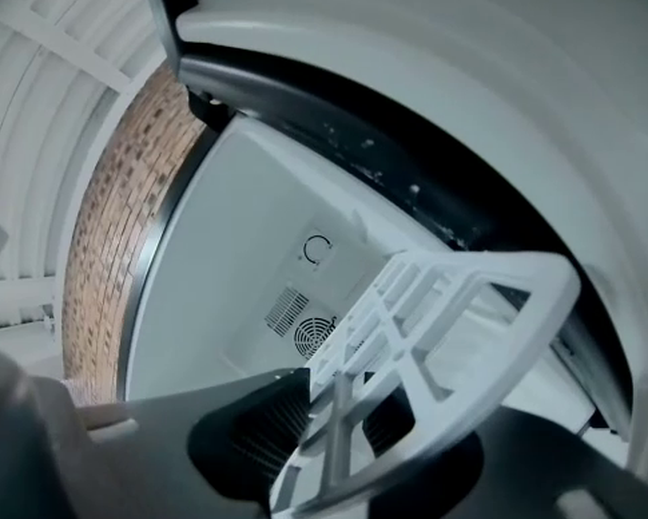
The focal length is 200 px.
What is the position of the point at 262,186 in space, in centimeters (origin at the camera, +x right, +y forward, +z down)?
(-6.0, 18.9, -7.1)

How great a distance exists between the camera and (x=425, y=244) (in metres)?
0.10

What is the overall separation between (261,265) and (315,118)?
0.26 m

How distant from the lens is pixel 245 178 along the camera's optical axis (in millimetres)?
164

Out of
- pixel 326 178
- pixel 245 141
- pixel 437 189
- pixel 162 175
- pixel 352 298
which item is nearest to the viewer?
pixel 437 189

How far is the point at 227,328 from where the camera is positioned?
1.078ft

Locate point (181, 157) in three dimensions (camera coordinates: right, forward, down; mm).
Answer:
(-475, 568, -343)

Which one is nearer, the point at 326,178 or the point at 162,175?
the point at 326,178

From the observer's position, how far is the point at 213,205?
0.16 metres

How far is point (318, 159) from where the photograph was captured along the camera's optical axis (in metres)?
0.11

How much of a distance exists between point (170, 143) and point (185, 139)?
0.251 feet

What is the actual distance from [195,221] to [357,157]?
5.73 inches

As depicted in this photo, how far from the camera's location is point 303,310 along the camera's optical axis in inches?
13.08

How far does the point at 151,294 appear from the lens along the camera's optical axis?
15.1 centimetres

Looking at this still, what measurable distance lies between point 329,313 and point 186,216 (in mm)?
246

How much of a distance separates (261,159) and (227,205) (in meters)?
0.05

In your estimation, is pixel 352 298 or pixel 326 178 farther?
pixel 352 298

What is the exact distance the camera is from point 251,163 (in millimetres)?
157

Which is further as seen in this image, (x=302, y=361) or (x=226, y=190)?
(x=302, y=361)

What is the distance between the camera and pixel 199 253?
17.7 cm

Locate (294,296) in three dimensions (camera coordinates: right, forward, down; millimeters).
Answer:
(-50, 335, 61)

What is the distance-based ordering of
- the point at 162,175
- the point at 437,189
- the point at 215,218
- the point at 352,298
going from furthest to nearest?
the point at 162,175 > the point at 352,298 > the point at 215,218 > the point at 437,189

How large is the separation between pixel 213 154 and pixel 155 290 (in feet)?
0.41
